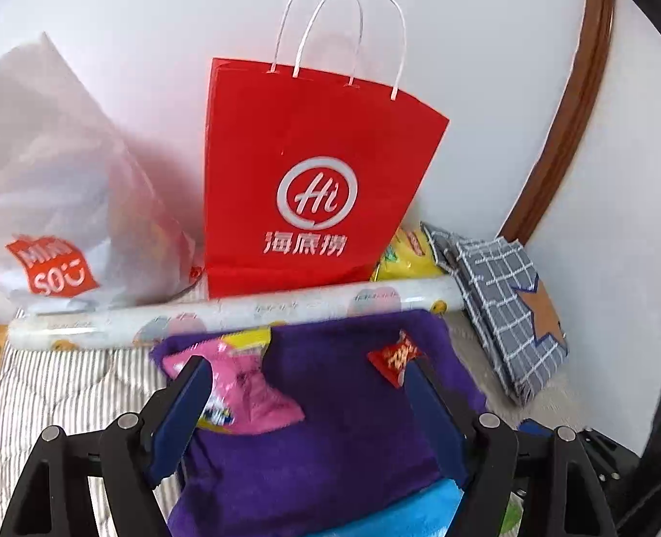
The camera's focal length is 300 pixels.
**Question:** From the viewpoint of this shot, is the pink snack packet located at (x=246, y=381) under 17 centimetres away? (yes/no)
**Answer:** no

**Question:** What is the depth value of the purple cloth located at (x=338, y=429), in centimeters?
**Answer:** 27.0 centimetres

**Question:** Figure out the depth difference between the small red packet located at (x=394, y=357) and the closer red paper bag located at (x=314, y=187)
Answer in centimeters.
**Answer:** 4.8 centimetres

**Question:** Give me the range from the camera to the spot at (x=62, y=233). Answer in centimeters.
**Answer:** 16.9 centimetres

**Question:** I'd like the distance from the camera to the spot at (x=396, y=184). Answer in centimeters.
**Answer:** 30.8 centimetres

